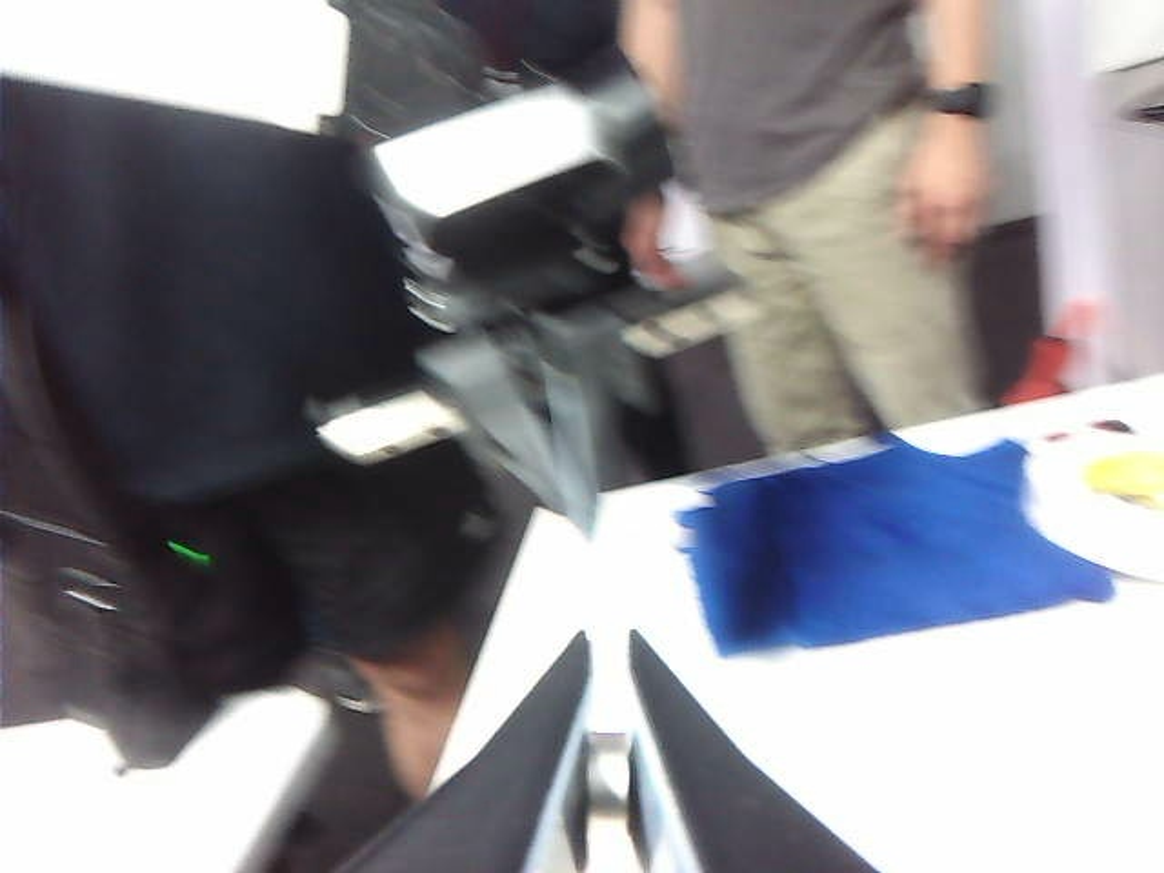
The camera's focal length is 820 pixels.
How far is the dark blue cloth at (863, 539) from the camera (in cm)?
45.4
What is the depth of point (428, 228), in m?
0.239
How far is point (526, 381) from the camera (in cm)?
27.6
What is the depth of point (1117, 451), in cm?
46.6
